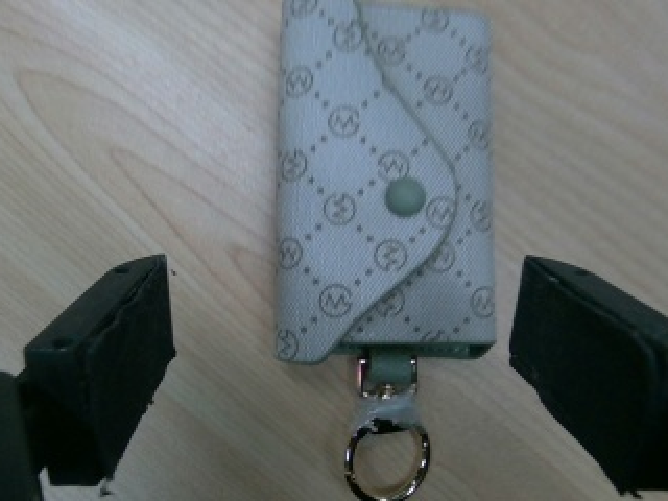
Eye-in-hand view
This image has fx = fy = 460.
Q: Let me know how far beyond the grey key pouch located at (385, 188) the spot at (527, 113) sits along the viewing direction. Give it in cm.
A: ~3.5 centimetres
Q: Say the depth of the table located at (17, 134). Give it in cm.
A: ~13.5 centimetres
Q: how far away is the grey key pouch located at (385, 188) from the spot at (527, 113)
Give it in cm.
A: ~6.9 centimetres
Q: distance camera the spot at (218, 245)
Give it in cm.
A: ~14.0 centimetres
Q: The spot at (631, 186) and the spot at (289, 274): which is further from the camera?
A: the spot at (631, 186)
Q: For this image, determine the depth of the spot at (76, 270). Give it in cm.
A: ~13.3 centimetres
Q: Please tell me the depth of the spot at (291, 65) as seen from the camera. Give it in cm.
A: ~12.7 centimetres
